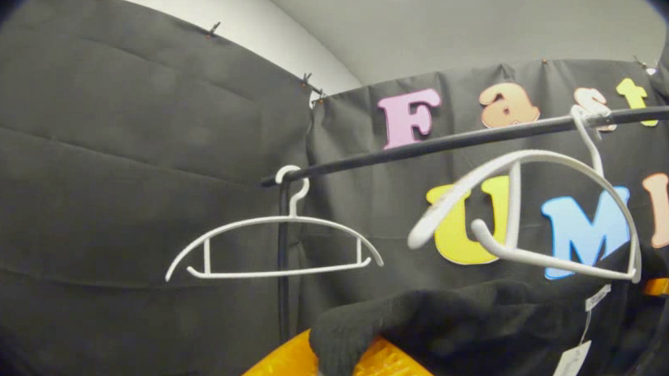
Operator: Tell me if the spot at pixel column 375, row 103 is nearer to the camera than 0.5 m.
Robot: No.
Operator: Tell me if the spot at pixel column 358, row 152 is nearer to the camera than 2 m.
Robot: Yes.
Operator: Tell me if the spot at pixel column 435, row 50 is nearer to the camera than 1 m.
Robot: No.
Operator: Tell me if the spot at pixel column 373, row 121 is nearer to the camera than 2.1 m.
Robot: Yes.
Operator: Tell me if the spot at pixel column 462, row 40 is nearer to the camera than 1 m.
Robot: No.
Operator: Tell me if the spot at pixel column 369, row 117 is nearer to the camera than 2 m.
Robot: Yes.
